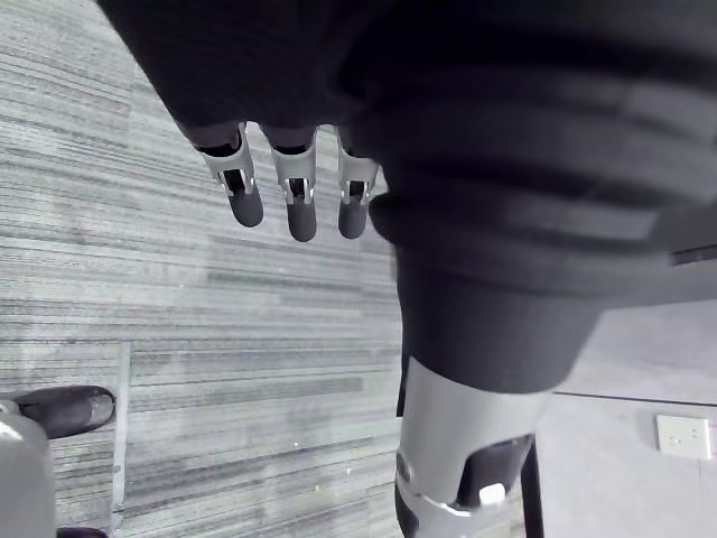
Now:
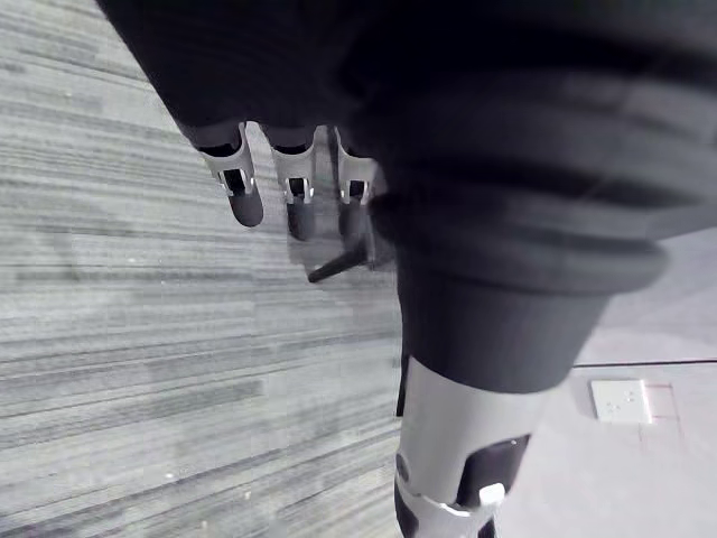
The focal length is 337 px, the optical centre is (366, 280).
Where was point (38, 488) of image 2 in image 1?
[213, 440]
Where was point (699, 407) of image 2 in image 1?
out of view
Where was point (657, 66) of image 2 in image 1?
on the gripper
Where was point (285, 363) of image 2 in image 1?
[381, 365]
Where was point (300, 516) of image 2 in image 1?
[385, 496]
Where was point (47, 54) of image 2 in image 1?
hidden
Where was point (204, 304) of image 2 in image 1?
[327, 309]
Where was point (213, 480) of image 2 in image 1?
[325, 453]
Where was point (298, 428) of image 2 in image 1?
[388, 422]
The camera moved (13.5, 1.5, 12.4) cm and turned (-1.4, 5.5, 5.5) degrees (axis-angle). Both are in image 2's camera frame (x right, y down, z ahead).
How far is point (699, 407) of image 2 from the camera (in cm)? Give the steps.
Match in image 1: out of view, so can't triangulate
Depth ≈ 59.1 cm
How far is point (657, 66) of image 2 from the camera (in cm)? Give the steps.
Match in image 1: it moves with the camera, so can't triangulate
Depth ≈ 4.1 cm
